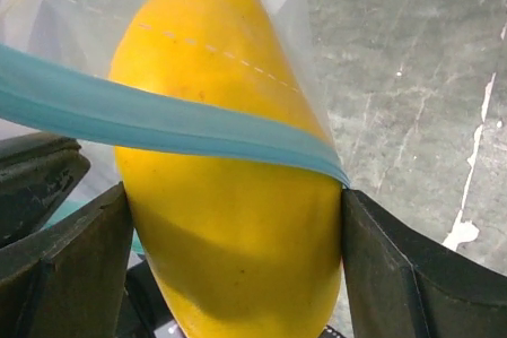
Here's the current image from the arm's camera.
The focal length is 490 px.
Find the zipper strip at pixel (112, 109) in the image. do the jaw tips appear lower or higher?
The jaw tips are lower in the image.
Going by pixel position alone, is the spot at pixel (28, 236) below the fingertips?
Yep.
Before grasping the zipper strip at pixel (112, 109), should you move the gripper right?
Nope
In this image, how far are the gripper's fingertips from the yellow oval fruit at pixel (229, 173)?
That's about 1.3 in.
